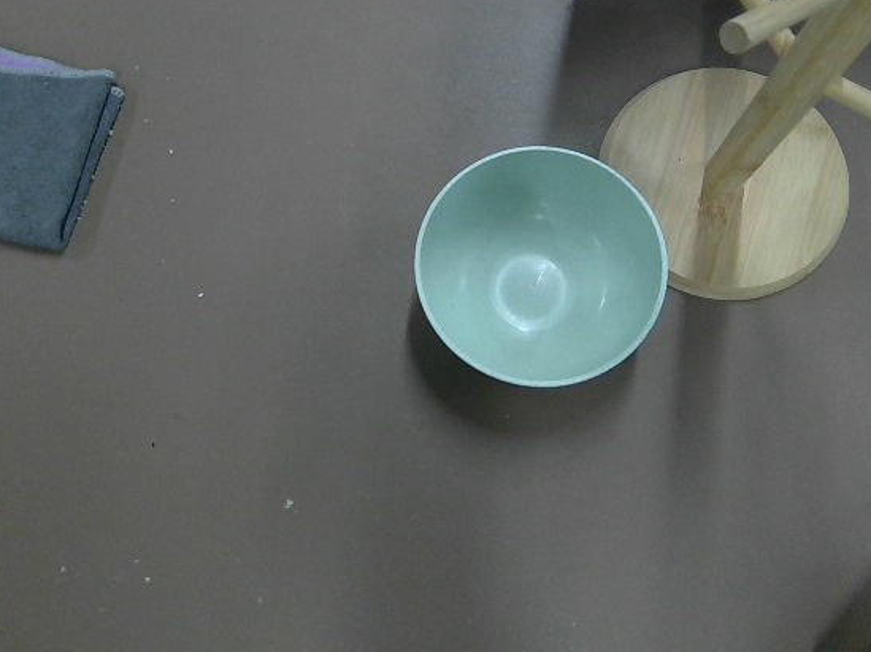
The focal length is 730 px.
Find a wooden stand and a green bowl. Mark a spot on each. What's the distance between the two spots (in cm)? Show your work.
Wooden stand: at (736, 164), depth ≈ 40.6 cm
Green bowl: at (543, 256), depth ≈ 44.2 cm
Difference in the image plane ≈ 11.4 cm
Depth difference = 44.2 - 40.6 = 3.6 cm
Total distance = √(difference in the image plane² + depth difference²) = √(11.4² + 3.6²) = 12.0 cm
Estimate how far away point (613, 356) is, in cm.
38.4
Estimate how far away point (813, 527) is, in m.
0.402
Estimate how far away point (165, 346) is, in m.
0.451
